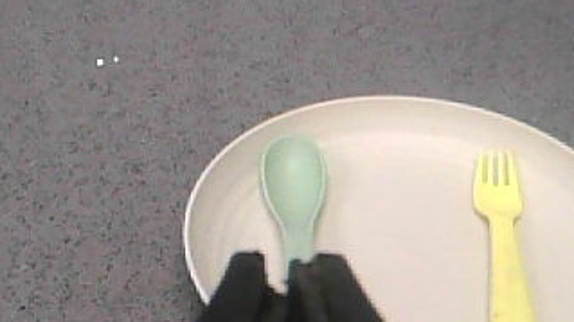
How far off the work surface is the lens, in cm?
31.2 centimetres.
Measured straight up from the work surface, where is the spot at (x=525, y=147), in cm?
2.3 centimetres.
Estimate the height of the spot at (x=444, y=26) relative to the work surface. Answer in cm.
0.0 centimetres.
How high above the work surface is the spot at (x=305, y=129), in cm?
2.4 centimetres.
